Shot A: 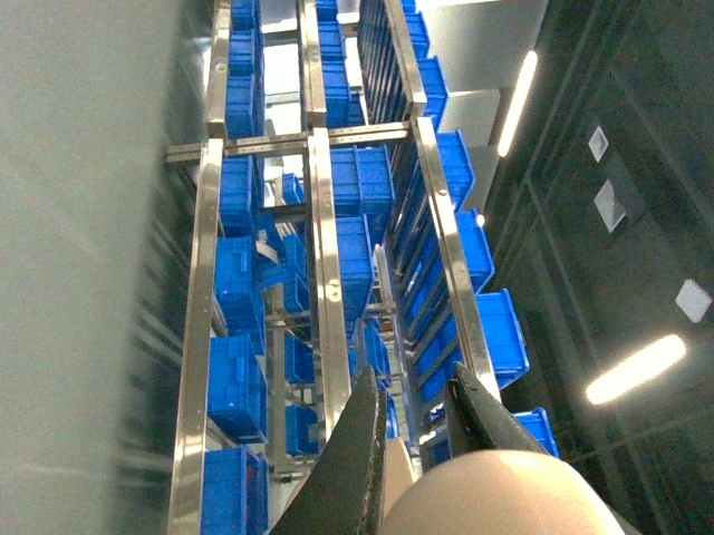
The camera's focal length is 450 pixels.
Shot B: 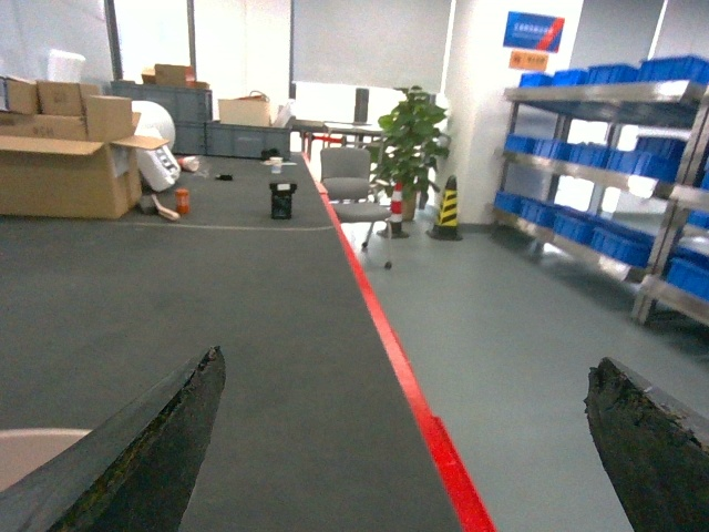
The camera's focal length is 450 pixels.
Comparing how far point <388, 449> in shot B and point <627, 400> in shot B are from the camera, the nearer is point <627, 400> in shot B.
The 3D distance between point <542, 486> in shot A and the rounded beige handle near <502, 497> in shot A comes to 0.7 cm.
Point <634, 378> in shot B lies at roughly 9.3 cm from the camera.
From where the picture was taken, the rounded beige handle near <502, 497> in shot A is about 6.6 cm away.
